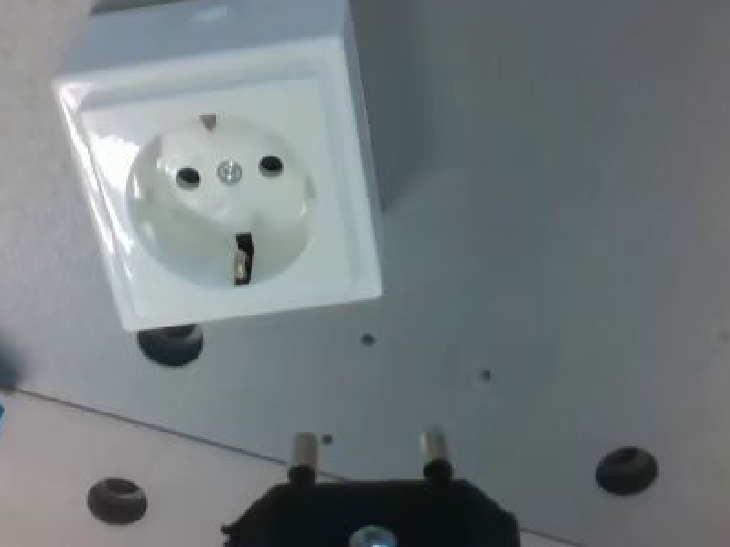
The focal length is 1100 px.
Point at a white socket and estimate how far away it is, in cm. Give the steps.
Position in the image: (216, 119)
Endpoints: (195, 1), (242, 314)
Span in pixels = √((242 − 195)² + (314 − 1)²) = 317 px
True span ≈ 7.3 cm
Depth = focal length × true span / span in pixels = 1100 × 7.3 / 317 = 25.3 cm
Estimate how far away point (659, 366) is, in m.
0.315
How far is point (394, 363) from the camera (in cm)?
31.3
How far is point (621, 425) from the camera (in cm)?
32.5
